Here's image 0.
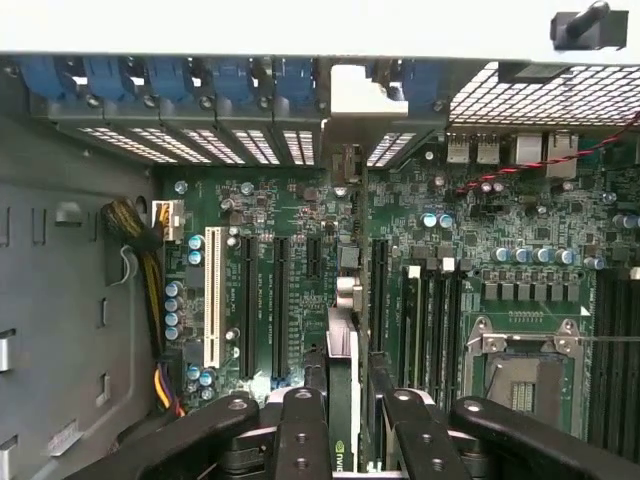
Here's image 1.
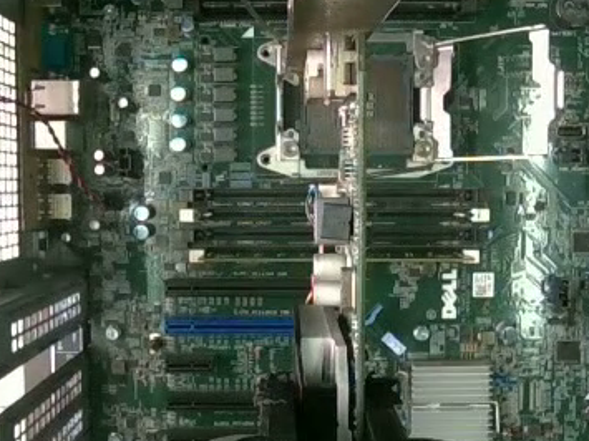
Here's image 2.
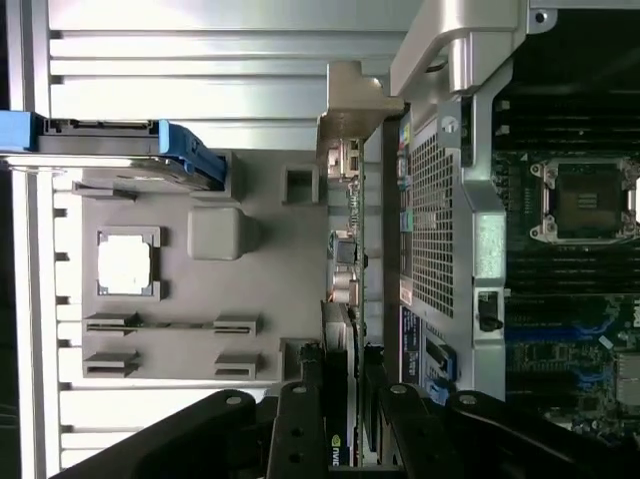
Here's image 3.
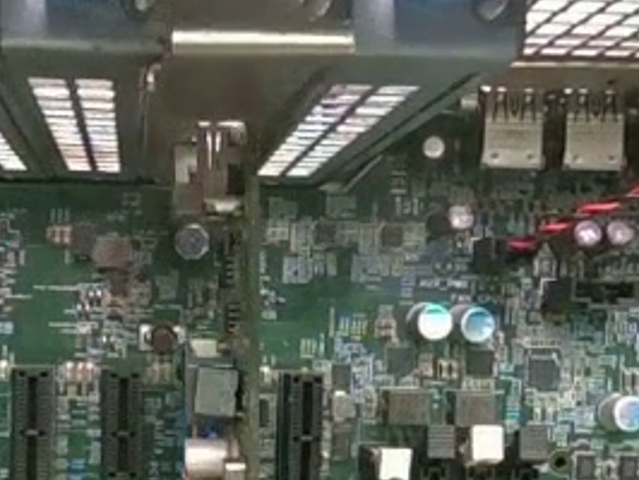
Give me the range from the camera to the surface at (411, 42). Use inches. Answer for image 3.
About 4.6 in.
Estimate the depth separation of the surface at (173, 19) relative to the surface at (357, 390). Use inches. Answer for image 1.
My estimate is 8.0 in.
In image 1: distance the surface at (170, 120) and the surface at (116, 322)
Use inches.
The distance is about 4.4 in.
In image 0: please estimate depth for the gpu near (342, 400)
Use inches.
The depth is 5.2 in.
